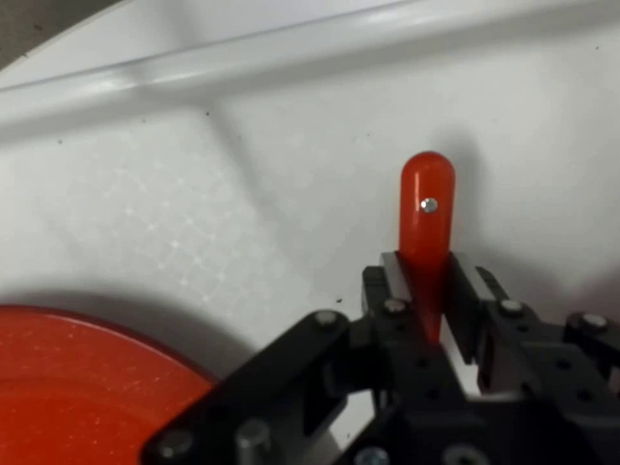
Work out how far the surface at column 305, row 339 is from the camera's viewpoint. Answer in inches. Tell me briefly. The depth is 4.4 inches.
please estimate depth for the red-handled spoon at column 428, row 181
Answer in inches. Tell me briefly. The depth is 5.6 inches.
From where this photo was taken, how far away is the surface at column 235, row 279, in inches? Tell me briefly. Roughly 8.0 inches from the viewpoint.
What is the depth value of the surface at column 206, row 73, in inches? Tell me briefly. Its depth is about 6.5 inches.
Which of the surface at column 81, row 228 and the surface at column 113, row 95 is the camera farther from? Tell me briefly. The surface at column 81, row 228 is deeper.
